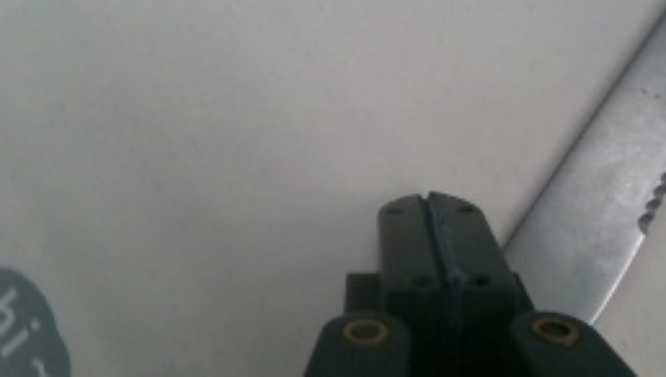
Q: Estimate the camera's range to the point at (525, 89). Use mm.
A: Approx. 113 mm.
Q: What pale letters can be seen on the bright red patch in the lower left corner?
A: The patch is dark grey, not red; it shows "hi".
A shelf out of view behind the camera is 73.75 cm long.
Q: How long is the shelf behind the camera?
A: The shelf is 73.75 cm long.
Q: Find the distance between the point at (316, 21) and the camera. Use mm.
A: Approx. 122 mm.
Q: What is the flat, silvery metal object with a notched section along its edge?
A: A knife blade
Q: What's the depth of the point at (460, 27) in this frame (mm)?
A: Approx. 117 mm.
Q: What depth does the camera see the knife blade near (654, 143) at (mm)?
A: Approx. 107 mm.
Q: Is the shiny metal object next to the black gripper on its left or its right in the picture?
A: Right
